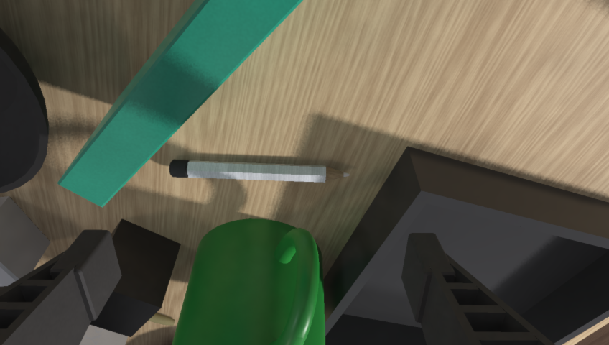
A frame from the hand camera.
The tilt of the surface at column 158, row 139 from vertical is 90 deg.
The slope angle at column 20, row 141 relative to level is 52 deg.
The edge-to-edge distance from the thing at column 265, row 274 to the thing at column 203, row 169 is 2.3 cm.
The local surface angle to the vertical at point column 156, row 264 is 0 deg.
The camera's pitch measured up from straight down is 41 deg.
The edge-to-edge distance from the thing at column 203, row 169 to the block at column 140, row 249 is 5.5 cm.
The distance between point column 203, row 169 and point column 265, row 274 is 6.2 cm.
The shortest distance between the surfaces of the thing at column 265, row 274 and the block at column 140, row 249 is 1.0 cm.
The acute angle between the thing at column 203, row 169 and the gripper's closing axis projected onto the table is 1 deg.
